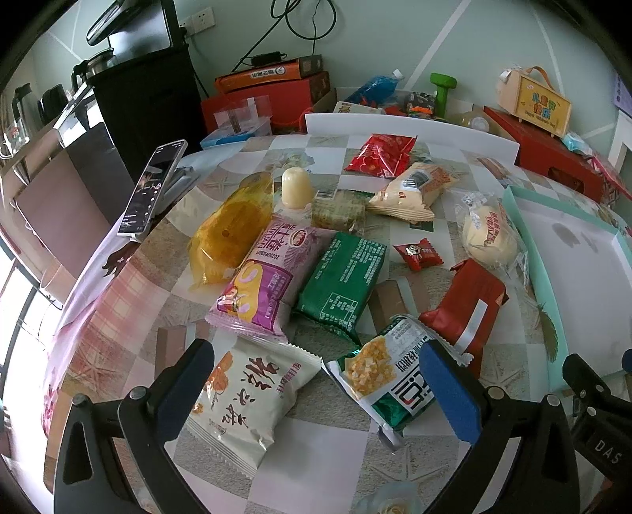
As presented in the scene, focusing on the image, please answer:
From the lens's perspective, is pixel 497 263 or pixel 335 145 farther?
pixel 335 145

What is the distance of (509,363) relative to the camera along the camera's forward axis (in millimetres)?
126

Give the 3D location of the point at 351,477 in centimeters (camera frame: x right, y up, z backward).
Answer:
(2.2, -12.0, -10.3)

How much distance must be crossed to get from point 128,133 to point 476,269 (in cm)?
62.1

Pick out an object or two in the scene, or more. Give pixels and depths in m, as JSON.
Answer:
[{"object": "green packet", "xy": [344, 281], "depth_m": 0.161}, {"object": "green-and-white corn snack", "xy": [379, 372], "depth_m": 0.119}, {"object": "purple packet", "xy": [273, 273], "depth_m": 0.156}, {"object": "checked tablecloth", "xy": [316, 467], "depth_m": 0.109}, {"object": "yellow bag", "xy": [233, 233], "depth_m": 0.182}, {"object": "wrapped bun", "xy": [490, 233], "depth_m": 0.141}]

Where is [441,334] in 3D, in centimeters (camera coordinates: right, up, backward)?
(8.1, -4.0, -13.6)

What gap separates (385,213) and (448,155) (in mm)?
195

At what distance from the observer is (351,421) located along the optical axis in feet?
0.412

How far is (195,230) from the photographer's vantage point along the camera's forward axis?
243 mm

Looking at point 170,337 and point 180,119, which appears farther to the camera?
point 180,119

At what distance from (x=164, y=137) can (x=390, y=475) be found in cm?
68.1

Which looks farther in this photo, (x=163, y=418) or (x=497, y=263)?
(x=497, y=263)

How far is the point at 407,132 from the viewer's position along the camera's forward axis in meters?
0.341

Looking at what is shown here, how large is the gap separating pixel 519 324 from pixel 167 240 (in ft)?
1.100

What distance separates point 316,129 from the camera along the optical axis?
1.271 feet

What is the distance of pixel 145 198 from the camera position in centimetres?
27.1

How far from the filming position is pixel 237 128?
433mm

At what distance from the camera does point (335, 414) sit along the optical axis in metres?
0.130
